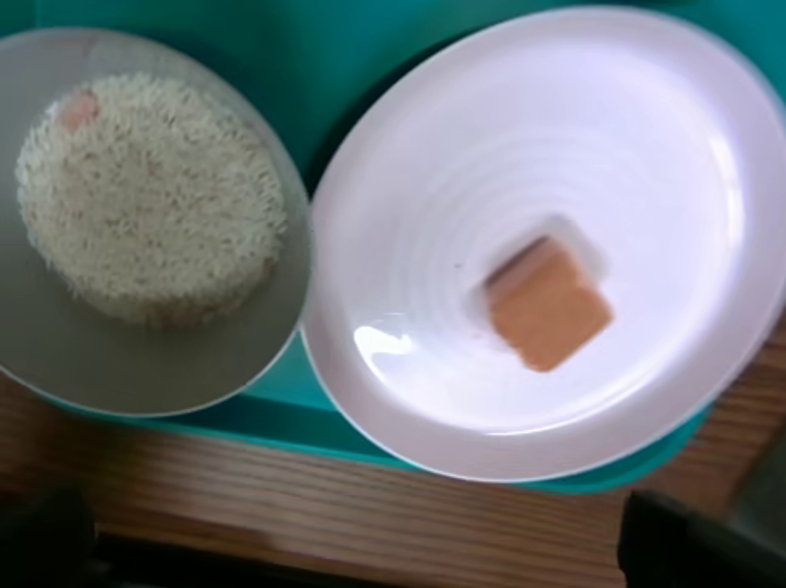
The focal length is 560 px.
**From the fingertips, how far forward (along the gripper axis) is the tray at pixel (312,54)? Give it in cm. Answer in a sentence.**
In the gripper's forward direction, the gap from the tips to the tray at pixel (312,54) measures 13.3 cm.

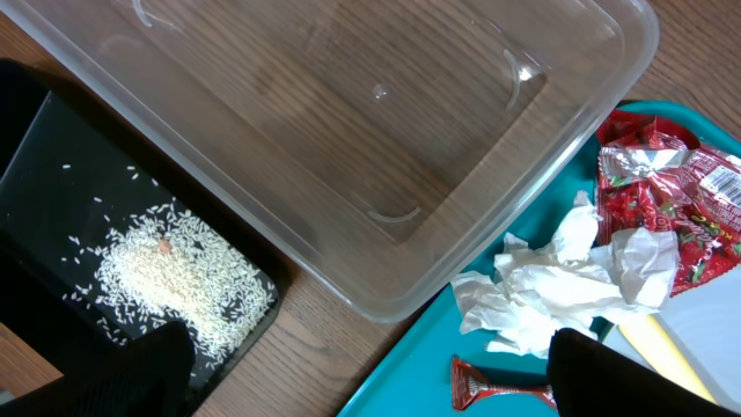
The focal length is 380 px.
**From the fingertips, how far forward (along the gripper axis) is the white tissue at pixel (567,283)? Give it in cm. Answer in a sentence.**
In the gripper's forward direction, the gap from the tips to the white tissue at pixel (567,283) measures 11.1 cm.

